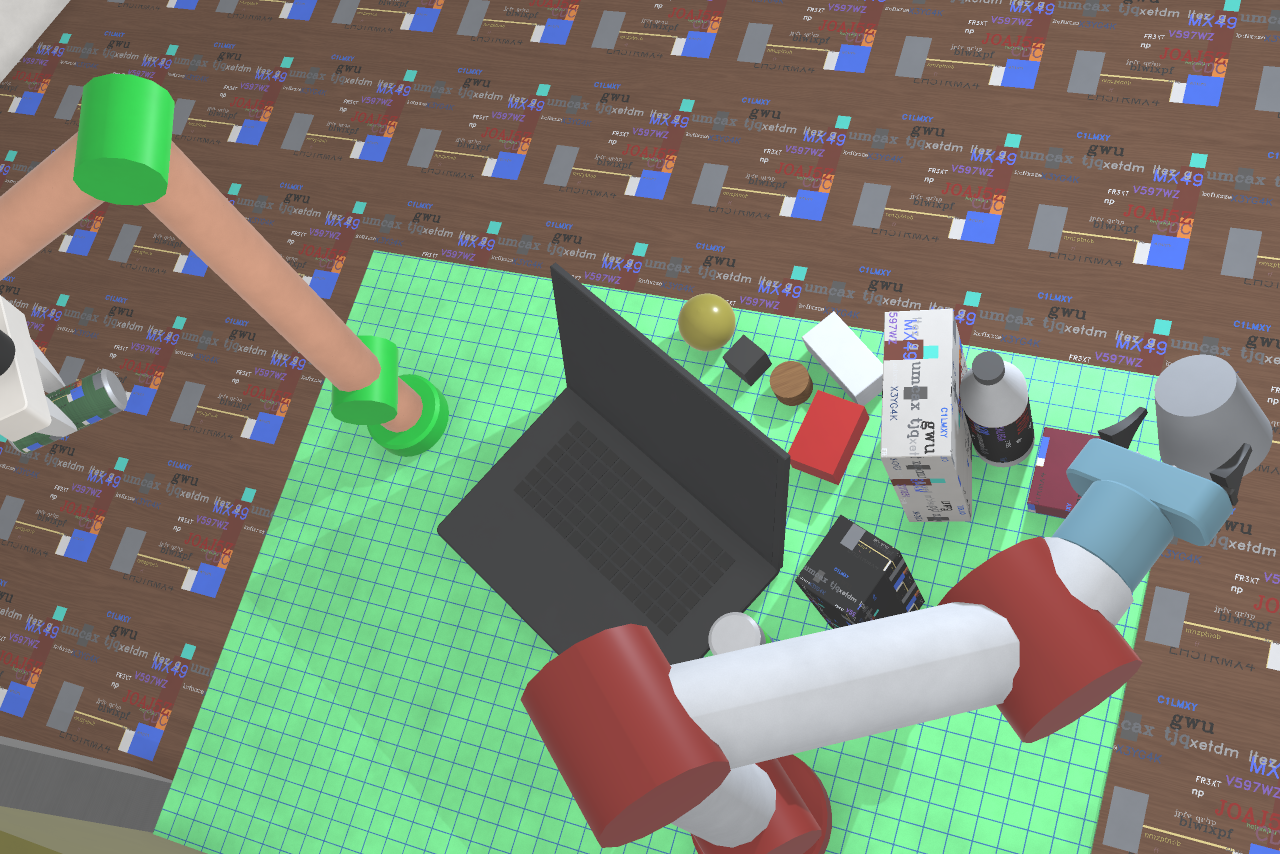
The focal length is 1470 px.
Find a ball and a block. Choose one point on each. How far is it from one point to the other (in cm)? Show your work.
Ball: pixel (706, 322), depth ≈ 166.9 cm
Block: pixel (828, 437), depth ≈ 160.5 cm
Gap across the image ≈ 18.4 cm
Depth gap = 166.9 - 160.5 = 6.4 cm
Total distance = sqrt(gap across the image^2 + depth gap^2) = sqrt(18.4^2 + 6.4^2) = 19.5 cm
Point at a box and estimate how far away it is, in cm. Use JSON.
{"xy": [926, 416], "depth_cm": 139.6}
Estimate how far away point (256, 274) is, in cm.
140.5
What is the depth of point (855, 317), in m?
2.544
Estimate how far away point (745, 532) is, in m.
1.600
